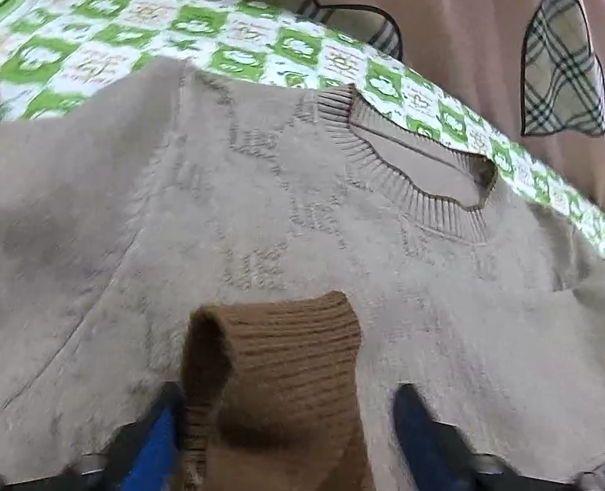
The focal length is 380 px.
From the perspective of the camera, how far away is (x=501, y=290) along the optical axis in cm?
24.6

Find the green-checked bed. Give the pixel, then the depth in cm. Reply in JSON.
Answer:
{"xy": [151, 24], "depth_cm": 24.9}

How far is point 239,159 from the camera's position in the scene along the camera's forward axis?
0.196 meters

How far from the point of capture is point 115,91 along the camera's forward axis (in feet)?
0.517

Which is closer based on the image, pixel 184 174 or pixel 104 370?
pixel 104 370

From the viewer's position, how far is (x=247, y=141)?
0.207 metres

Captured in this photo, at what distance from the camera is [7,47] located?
17.8 centimetres

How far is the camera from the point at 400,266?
21.1cm

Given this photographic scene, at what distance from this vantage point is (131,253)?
13.8 cm

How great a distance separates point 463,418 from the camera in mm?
172

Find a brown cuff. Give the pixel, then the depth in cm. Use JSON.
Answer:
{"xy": [280, 418], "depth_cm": 10.5}

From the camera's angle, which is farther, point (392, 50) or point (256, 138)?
point (392, 50)

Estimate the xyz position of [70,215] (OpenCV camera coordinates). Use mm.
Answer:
(-87, -14, 124)

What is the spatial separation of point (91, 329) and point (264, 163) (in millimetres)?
125

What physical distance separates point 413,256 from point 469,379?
79 millimetres

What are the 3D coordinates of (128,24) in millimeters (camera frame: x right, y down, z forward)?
(-131, -176, 238)

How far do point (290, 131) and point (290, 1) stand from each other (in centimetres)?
20.1

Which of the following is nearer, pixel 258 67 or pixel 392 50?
pixel 258 67

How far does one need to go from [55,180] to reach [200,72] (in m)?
0.120
